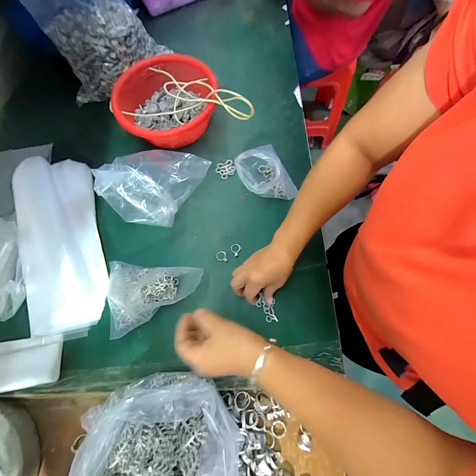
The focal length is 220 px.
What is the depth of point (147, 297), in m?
0.392
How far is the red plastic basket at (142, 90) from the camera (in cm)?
51.2
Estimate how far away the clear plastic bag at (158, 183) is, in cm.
44.9
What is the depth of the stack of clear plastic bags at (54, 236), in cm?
45.6
